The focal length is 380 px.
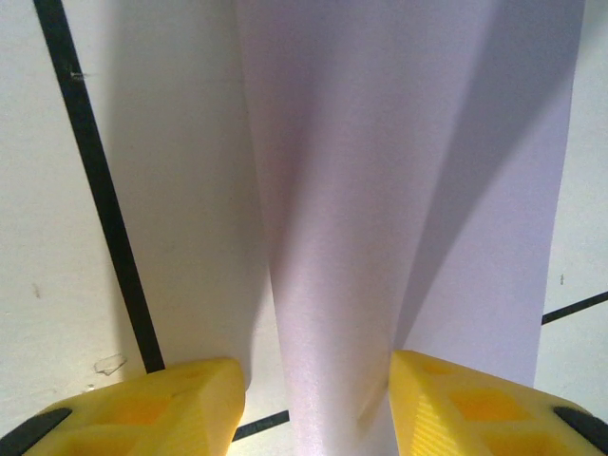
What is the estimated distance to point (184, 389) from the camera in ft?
0.233

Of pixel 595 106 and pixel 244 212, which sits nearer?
pixel 244 212

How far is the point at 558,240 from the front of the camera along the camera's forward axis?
0.115 meters

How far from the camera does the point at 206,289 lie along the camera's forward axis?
81mm

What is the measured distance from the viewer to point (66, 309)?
0.073m

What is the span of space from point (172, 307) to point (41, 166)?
0.118 feet

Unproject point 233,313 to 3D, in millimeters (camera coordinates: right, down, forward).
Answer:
(-16, 19, 85)

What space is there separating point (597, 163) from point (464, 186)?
0.163 feet

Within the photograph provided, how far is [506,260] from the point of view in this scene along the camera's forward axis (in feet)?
0.361

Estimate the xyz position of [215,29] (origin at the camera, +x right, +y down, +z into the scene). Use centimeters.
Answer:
(-1.6, -3.6, 6.7)

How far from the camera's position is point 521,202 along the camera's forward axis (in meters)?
0.105

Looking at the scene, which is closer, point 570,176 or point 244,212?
point 244,212

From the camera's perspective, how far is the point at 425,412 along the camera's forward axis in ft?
0.225

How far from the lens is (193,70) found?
68mm

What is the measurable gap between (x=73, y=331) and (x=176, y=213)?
31mm

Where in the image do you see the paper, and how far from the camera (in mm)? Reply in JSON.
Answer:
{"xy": [361, 190], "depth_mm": 87}

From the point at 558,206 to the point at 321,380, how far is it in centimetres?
8.6
